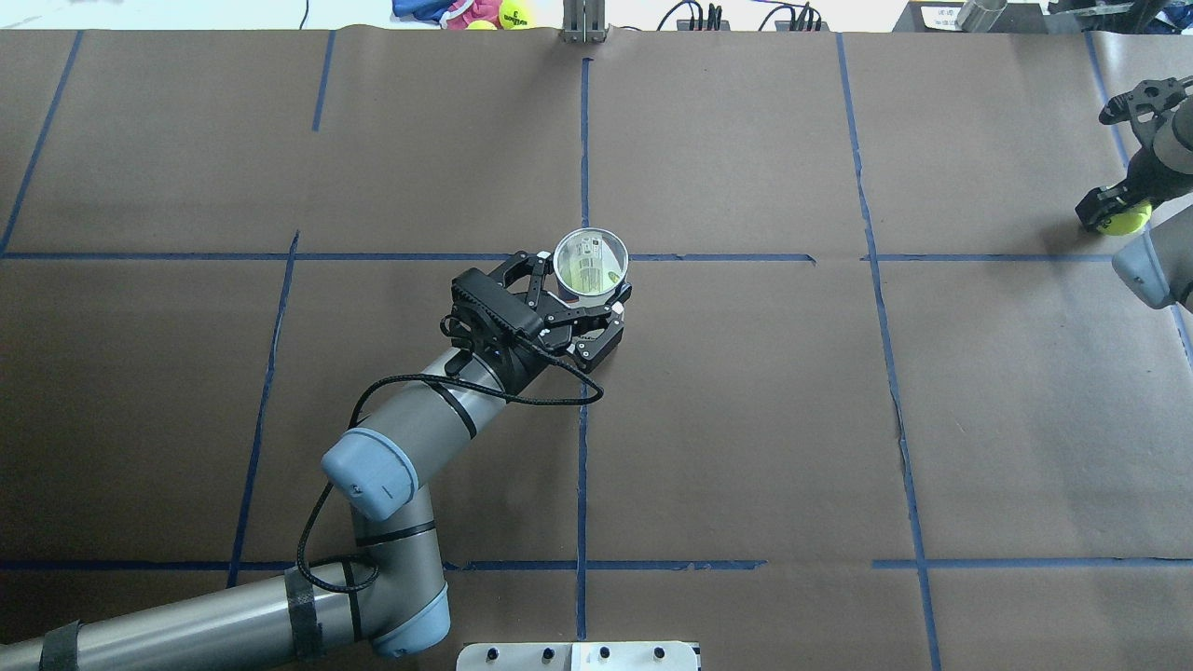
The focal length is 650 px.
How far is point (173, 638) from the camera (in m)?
0.519
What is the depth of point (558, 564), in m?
0.758
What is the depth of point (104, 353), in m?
0.841
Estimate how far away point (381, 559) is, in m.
0.600
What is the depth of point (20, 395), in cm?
82.0
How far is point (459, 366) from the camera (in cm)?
56.7
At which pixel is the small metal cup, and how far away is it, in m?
(972, 19), 1.077 m
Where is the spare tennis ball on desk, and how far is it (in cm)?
(512, 14), 112.0 cm
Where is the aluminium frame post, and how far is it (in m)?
(583, 22), 0.993 m
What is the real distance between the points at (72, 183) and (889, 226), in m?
1.165
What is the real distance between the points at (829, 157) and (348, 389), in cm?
74.9
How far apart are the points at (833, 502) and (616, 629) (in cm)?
29.8
